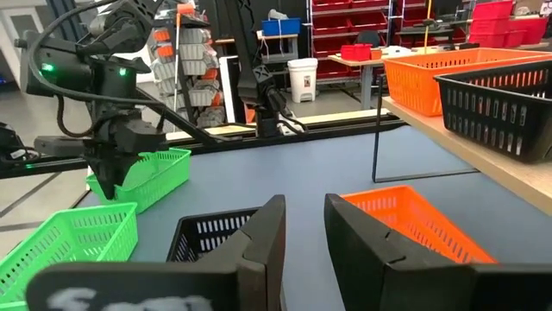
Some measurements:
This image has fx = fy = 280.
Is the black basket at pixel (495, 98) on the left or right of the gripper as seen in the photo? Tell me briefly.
Right, judging by the image.
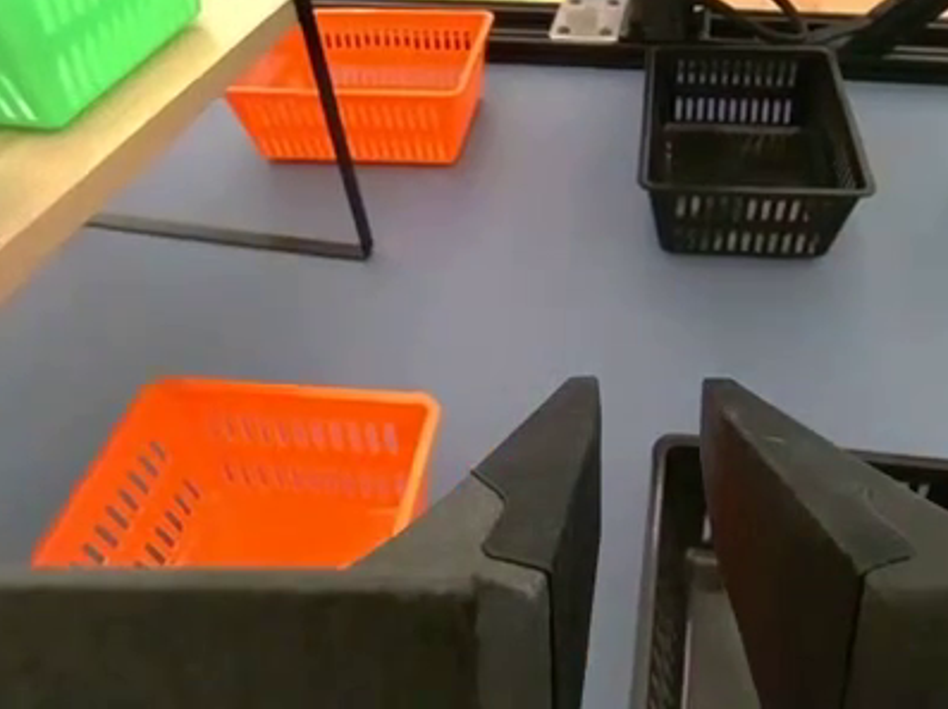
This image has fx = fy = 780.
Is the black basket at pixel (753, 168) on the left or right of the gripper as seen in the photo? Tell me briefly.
Right, judging by the image.
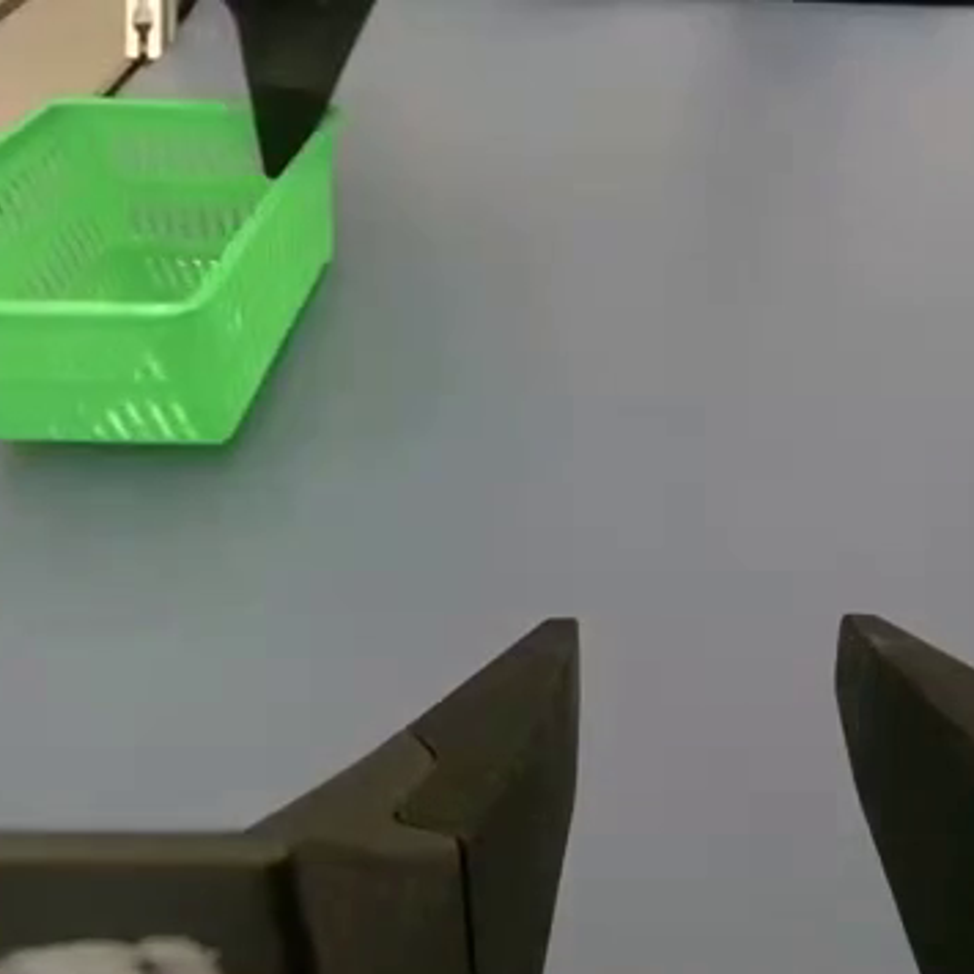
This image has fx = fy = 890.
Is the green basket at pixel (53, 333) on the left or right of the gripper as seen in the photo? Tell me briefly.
Left, judging by the image.
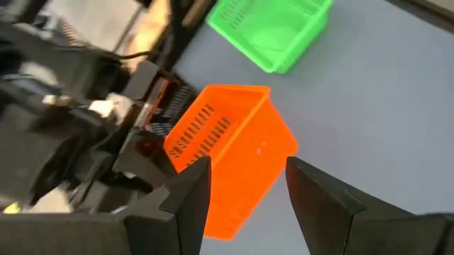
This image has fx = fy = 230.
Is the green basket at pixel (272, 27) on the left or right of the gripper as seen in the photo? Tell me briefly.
Right, judging by the image.
